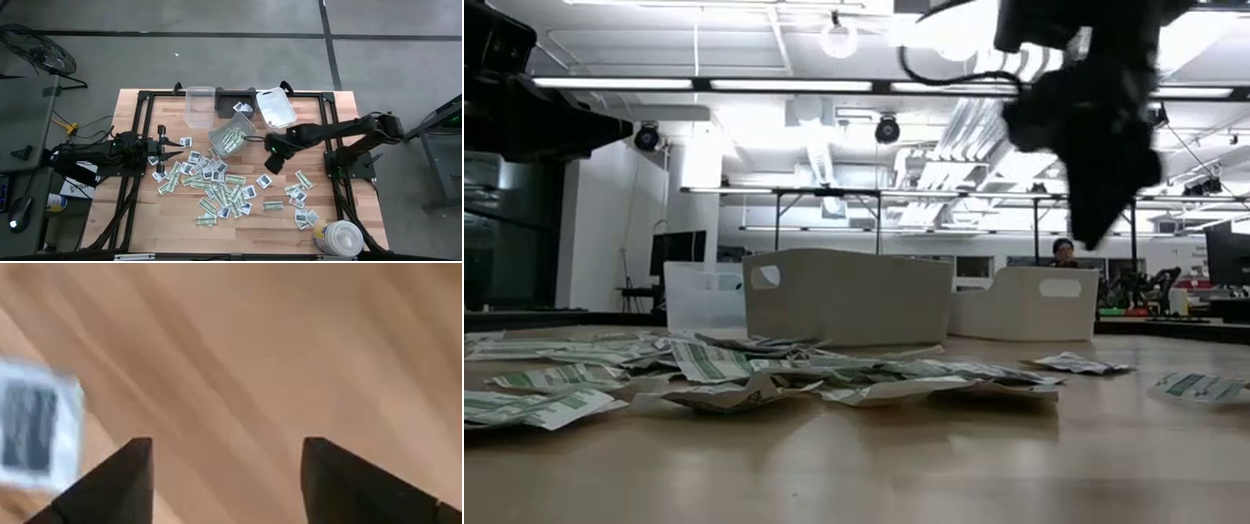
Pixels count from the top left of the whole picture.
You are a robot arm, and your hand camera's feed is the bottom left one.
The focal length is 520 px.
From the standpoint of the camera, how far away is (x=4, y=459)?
203 mm

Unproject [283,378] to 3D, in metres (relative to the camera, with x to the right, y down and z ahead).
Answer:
(0.019, -0.006, 0.196)

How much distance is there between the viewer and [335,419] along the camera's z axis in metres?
0.199

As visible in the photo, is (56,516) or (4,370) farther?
(4,370)

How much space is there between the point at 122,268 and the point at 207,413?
0.063m

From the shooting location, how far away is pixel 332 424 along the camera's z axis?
0.199 meters

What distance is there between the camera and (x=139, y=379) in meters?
0.196

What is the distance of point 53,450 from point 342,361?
0.117 metres

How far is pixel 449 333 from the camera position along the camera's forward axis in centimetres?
19.2

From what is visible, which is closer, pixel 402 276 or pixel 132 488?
pixel 132 488

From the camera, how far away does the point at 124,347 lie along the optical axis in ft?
0.635

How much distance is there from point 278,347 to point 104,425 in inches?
2.90

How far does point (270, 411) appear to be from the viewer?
0.198 m

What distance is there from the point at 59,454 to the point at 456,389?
15.3 centimetres

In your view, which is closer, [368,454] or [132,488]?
[132,488]

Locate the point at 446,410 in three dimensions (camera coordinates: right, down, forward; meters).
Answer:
(0.079, 0.006, 0.198)

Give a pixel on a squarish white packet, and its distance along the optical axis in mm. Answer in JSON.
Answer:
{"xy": [13, 419], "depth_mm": 199}

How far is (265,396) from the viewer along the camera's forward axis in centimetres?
19.7
